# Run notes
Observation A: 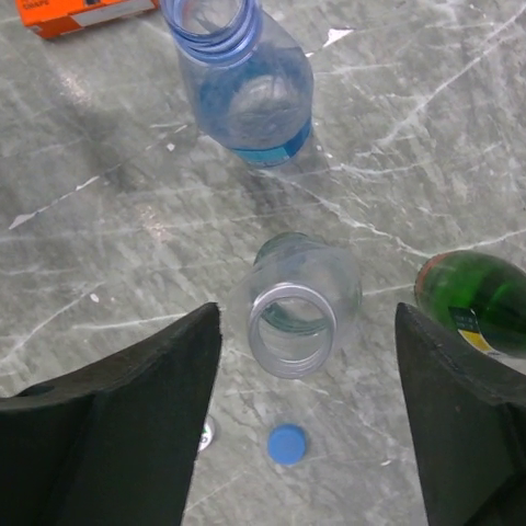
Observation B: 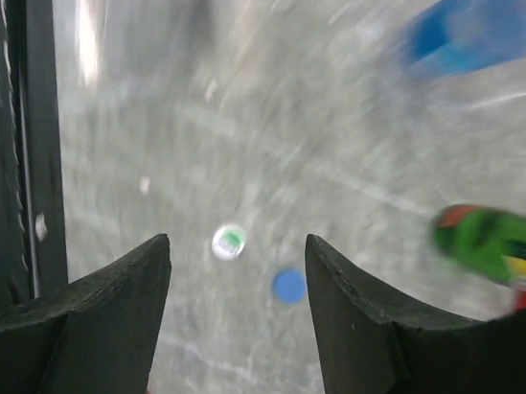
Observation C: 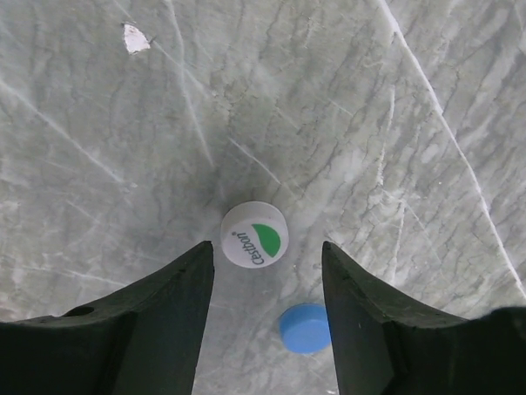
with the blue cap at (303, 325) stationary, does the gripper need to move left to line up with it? no
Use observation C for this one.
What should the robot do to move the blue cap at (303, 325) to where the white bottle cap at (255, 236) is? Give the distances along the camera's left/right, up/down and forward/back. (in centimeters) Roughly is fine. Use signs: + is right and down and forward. (-2, -6, -4)
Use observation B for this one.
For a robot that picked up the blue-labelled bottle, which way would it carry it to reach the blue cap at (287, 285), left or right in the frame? left
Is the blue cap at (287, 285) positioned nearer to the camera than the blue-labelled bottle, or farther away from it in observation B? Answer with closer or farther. farther
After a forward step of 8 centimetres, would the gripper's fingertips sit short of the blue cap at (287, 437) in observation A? no
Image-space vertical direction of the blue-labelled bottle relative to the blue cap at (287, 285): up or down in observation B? up
